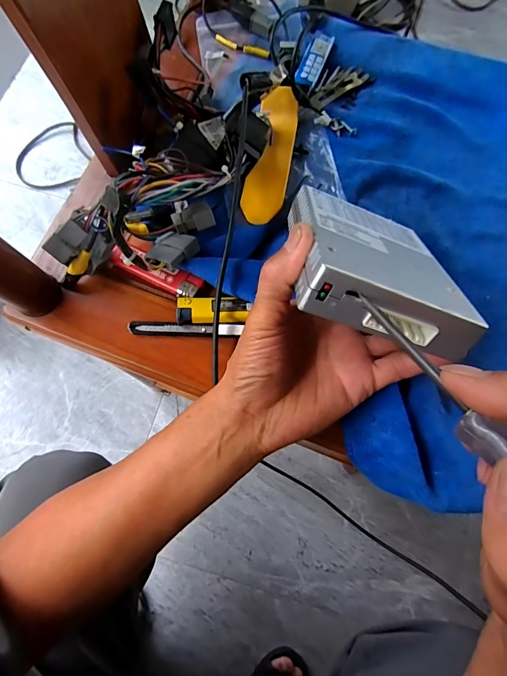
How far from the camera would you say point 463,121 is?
36.2 cm

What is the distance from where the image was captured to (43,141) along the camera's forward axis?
2.718 ft

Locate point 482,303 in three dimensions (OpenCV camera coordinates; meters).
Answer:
(0.192, -0.029, 0.313)

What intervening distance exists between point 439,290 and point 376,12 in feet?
3.39

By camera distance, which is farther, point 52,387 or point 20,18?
point 52,387

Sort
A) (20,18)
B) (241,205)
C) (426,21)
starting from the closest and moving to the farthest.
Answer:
(20,18), (241,205), (426,21)

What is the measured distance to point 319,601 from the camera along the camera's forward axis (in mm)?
625

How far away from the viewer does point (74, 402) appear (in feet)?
2.24

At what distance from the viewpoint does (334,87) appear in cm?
37.1

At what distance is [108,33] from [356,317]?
27.8 cm

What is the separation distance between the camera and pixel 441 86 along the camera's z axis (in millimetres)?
372

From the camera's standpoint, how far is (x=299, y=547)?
2.112ft

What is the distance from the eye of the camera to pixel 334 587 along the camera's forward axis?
0.63m

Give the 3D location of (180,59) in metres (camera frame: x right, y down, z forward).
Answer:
(-0.074, -0.283, 0.377)

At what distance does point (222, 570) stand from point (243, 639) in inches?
4.17

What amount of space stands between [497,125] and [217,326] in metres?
0.34

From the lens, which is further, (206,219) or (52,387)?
(52,387)

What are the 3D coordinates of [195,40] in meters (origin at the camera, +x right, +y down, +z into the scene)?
(-0.060, -0.309, 0.386)

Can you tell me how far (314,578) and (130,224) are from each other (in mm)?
634

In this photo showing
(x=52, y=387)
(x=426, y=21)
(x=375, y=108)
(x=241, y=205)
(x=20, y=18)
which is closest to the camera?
(x=20, y=18)

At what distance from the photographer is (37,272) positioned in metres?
0.28

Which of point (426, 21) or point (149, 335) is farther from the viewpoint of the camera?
point (426, 21)

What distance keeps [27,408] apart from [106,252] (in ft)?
1.71
